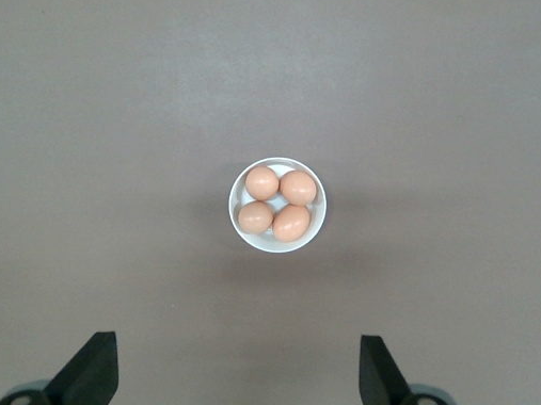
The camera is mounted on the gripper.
distance from fingertips to the bowl @ <277, 205> (cm)?
37.3 centimeters in a straight line.
